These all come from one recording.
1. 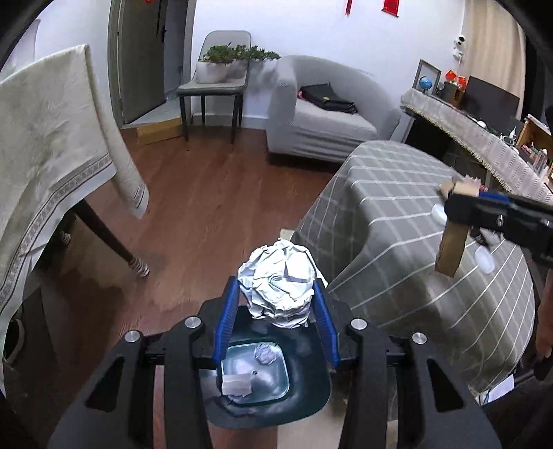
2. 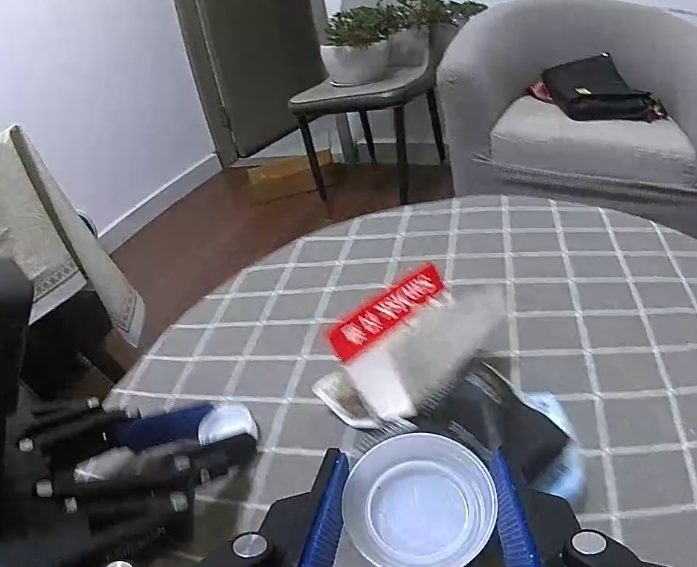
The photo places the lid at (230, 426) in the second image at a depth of 22.9 cm.
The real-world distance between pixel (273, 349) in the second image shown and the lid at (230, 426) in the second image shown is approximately 6.7 cm.
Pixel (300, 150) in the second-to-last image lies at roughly 111.0 cm from the camera.
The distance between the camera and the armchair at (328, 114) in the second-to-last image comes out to 100.3 cm.
